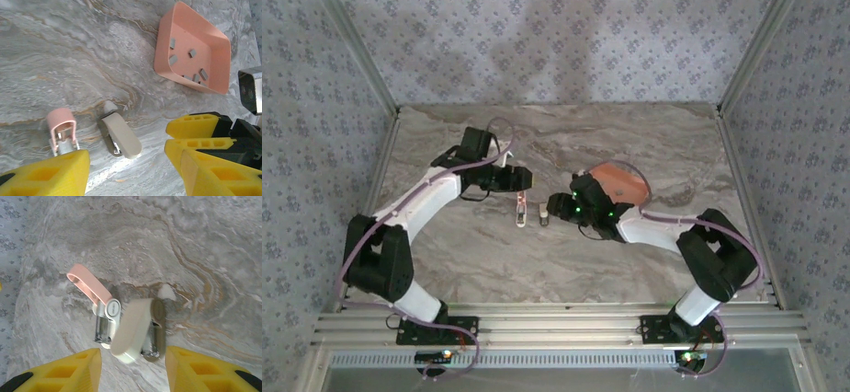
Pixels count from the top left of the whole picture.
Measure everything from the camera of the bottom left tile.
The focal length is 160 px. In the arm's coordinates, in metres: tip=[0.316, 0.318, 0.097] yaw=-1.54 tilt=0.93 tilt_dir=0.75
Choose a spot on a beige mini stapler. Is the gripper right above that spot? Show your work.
Beige mini stapler: pixel (131, 332)
Spot straight below the gripper: (187, 343)
Offset right in the image ≈ -0.028 m
Offset up in the image ≈ 0.011 m
Image right, in the arm's axes = (cos(yaw), sin(yaw)) = (cos(-1.54), sin(-1.54)) = (0.031, -1.000)
Image up, in the arm's axes = (-sin(yaw), cos(yaw)) = (1.000, 0.031)
Move = offset right × image right + offset up × image up = -0.028 × (0.031, -1.000) + 0.011 × (1.000, 0.031) = (0.010, 0.028) m
Goal = tip + move = (0.316, 0.318) + (0.010, 0.028) = (0.326, 0.346) m
Distance to move = √(0.010² + 0.028²) = 0.030 m
Lined up (within 0.02 m)? 0.030 ≥ 0.02, so no
